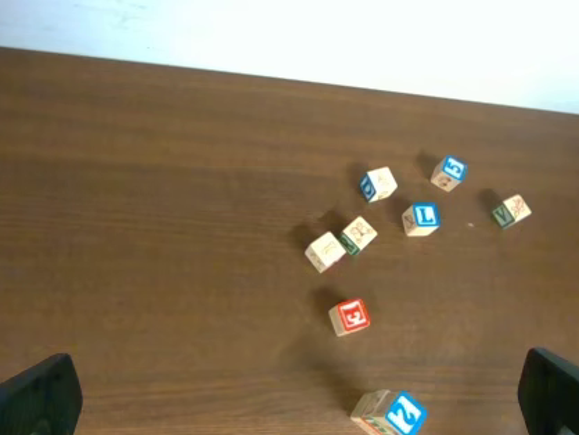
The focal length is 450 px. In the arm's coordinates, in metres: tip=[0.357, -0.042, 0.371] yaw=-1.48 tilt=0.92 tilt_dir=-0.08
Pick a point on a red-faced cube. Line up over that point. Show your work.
Red-faced cube: at (349, 317)
Where the gripper would land: (216, 417)
Gap right in the picture ≈ 0.127 m
Gap up in the picture ≈ 0.098 m
Picture right, in the arm's axes = (cos(yaw), sin(yaw)) = (cos(-1.48), sin(-1.48)) = (0.091, -0.996)
Picture up, in the arm's axes = (-sin(yaw), cos(yaw)) = (0.996, 0.091)
Move = gap right × picture right + gap up × picture up = 0.127 × (0.091, -0.996) + 0.098 × (0.996, 0.091) = (0.109, -0.118) m
New position = tip + move = (0.357, -0.042) + (0.109, -0.118) = (0.466, -0.160) m
Distance to move = √(0.109² + (-0.118)²) = 0.161 m
Lined up before moving (within 0.02 m)? 0.161 ≥ 0.02, so no
